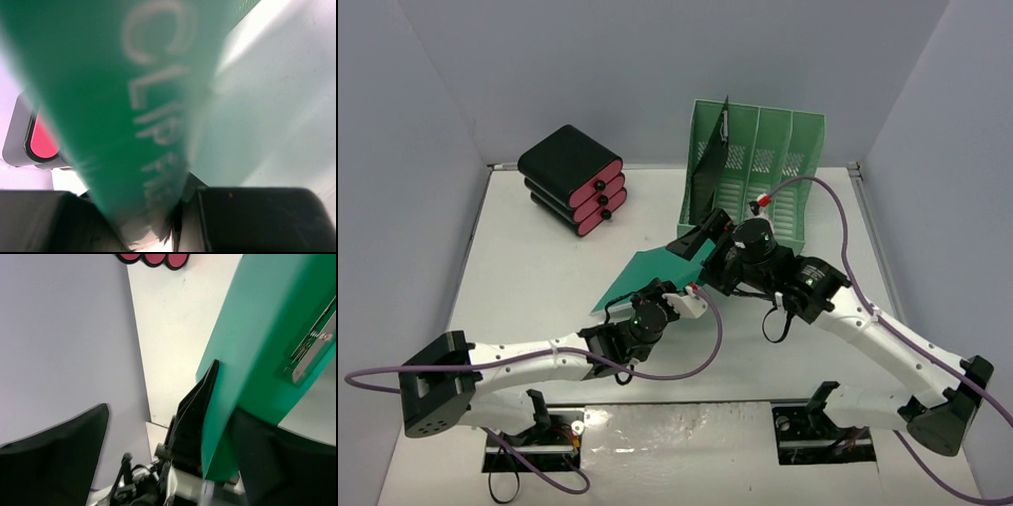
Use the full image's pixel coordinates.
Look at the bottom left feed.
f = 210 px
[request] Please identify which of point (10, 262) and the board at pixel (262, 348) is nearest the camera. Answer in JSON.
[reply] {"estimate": "board at pixel (262, 348)"}
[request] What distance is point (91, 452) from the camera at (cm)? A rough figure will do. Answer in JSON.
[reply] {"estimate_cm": 11}
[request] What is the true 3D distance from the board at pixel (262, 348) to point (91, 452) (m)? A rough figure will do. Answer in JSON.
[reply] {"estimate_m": 0.11}
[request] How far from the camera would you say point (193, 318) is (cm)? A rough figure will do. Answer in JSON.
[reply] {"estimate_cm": 50}
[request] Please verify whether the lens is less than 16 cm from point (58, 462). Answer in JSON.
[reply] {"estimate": true}
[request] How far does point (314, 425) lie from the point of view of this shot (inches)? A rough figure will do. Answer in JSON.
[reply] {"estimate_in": 13}
